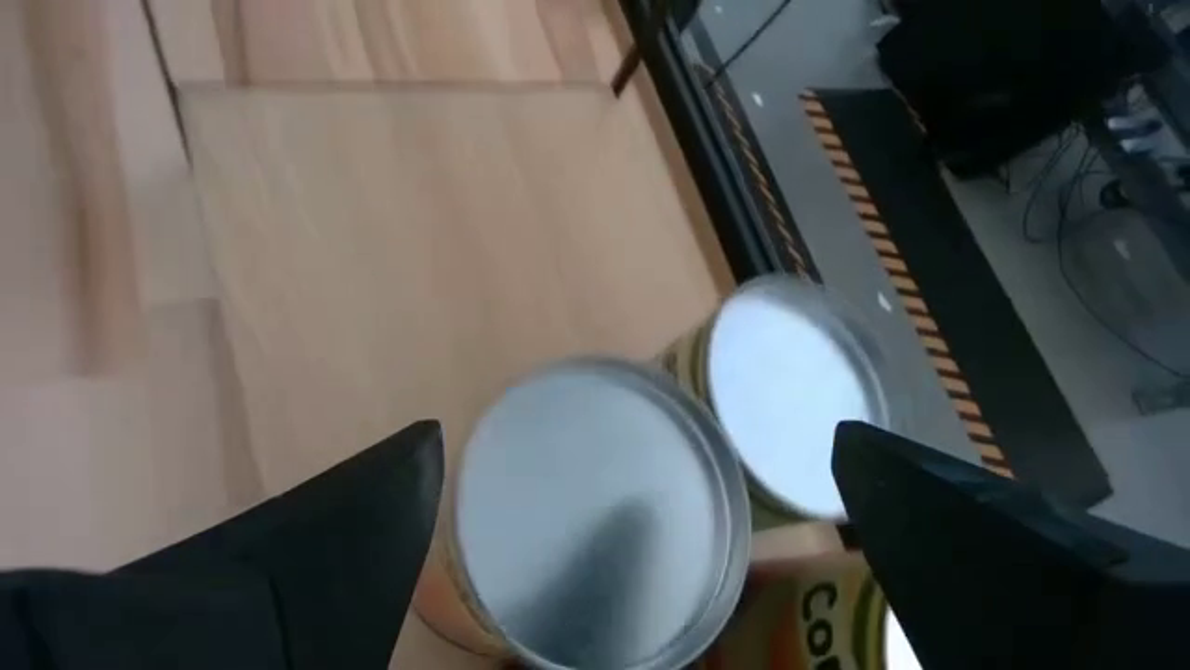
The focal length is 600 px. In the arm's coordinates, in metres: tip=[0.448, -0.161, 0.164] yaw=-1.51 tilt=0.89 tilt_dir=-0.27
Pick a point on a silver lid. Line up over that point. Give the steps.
Silver lid: pixel (601, 510)
Where the gripper would land: (595, 474)
Offset right in the picture ≈ 0.002 m
Offset up in the picture ≈ -0.007 m
Picture right, in the arm's axes = (cos(yaw), sin(yaw)) = (cos(-1.51), sin(-1.51)) = (0.061, -0.998)
Picture up, in the arm's axes = (-sin(yaw), cos(yaw)) = (0.998, 0.061)
Move = offset right × picture right + offset up × picture up = 0.002 × (0.061, -0.998) + (-0.007) × (0.998, 0.061) = (-0.007, -0.002) m
New position = tip + move = (0.448, -0.161) + (-0.007, -0.002) = (0.441, -0.163) m
Length of the move = √((-0.007)² + (-0.002)²) = 0.007 m
Lined up before the move (within 0.02 m)? 0.007 < 0.02, so yes
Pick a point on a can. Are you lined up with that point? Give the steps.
Can: pixel (778, 361)
Where the gripper would land: (595, 474)
Offset right in the picture ≈ 0.056 m
Offset up in the picture ≈ 0.038 m
Picture right, in the arm's axes = (cos(yaw), sin(yaw)) = (cos(-1.51), sin(-1.51)) = (0.061, -0.998)
Picture up, in the arm's axes = (-sin(yaw), cos(yaw)) = (0.998, 0.061)
Move = offset right × picture right + offset up × picture up = 0.056 × (0.061, -0.998) + 0.038 × (0.998, 0.061) = (0.041, -0.054) m
New position = tip + move = (0.448, -0.161) + (0.041, -0.054) = (0.489, -0.215) m
Length of the move = √(0.041² + (-0.054)²) = 0.068 m
Lined up (within 0.02 m)? 0.068 ≥ 0.02, so no
